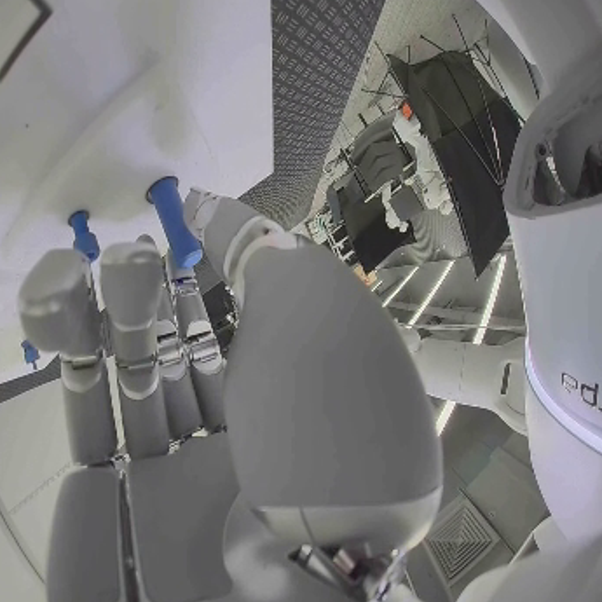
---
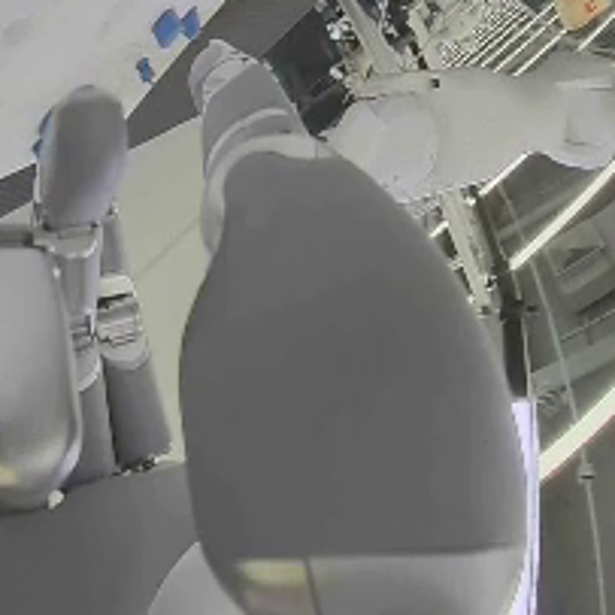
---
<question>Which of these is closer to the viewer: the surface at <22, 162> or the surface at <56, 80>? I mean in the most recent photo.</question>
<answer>The surface at <56, 80></answer>
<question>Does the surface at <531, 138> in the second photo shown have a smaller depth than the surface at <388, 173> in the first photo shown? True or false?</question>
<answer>True</answer>
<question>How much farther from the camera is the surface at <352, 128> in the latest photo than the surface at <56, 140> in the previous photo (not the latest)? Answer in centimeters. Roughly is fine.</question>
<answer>39 cm</answer>
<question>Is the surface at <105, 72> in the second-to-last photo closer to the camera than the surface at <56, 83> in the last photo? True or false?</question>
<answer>True</answer>
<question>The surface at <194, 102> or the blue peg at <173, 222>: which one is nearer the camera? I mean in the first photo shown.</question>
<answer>The surface at <194, 102></answer>
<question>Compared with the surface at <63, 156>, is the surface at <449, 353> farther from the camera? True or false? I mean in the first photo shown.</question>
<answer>True</answer>
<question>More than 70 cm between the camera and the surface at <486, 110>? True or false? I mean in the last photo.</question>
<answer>False</answer>
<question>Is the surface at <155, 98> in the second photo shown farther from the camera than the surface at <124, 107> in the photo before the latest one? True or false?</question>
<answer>True</answer>
